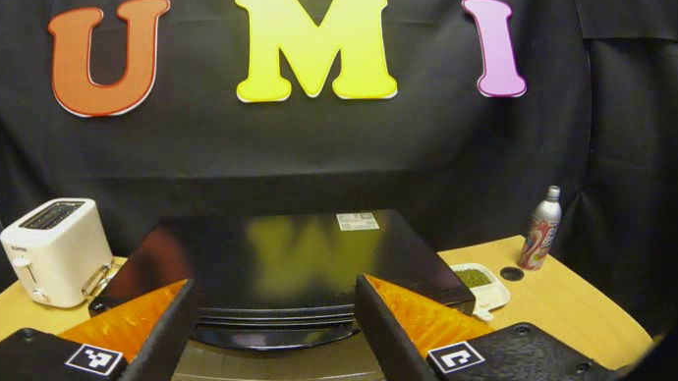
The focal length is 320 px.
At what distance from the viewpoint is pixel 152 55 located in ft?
1.537

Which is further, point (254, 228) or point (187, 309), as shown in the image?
point (254, 228)

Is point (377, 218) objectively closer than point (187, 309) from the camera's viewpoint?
No

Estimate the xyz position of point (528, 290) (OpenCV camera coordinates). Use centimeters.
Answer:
(32.8, 19.9, 44.0)

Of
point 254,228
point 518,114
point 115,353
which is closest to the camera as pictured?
point 115,353

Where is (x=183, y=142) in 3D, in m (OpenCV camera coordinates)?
(-0.289, -0.097, 0.527)

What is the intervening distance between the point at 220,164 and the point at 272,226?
0.926 ft

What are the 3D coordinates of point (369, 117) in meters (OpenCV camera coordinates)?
(0.064, -0.161, 0.601)

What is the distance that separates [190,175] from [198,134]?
92 mm

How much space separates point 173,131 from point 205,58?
17.1 centimetres

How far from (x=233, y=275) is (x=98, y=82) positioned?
0.540 meters

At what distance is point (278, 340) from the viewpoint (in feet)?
0.587

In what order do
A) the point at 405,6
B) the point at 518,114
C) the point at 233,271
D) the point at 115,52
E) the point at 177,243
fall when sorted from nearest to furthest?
the point at 233,271 → the point at 177,243 → the point at 115,52 → the point at 405,6 → the point at 518,114

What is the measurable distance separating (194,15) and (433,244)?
0.767 m

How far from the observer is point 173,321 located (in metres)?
0.100

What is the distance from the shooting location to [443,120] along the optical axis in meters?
0.639

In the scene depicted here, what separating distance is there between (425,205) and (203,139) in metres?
0.488

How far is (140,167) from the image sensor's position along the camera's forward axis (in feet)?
1.689

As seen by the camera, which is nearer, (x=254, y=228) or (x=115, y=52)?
(x=254, y=228)

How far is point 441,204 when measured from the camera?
0.690 m

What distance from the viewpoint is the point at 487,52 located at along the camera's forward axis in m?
0.619

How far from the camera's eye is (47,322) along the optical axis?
265 millimetres

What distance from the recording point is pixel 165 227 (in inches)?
12.26
